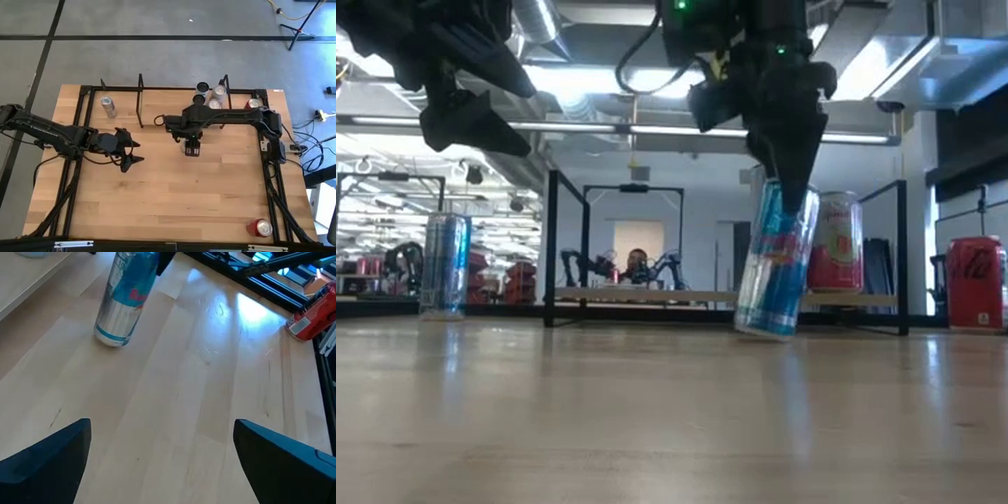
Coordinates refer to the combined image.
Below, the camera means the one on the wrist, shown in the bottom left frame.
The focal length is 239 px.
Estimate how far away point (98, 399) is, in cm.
28.7
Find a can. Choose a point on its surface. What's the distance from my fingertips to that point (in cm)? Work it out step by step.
Where the fingertips would meet: at (161, 428), depth ≈ 11.0 cm
Can: at (121, 303), depth ≈ 27.4 cm
Forward = object depth - fingertip depth = 27.4 - 11.0 = 16.4 cm
Right of the fingertips ≈ -3.1 cm
Down from the fingertips ≈ -11.5 cm
Distance = √(forward² + right² + down²) = √(16.4² + (-3.1)² + (-11.5)²) = 20.3 cm
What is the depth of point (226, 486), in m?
0.28
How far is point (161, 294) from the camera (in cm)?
44.4
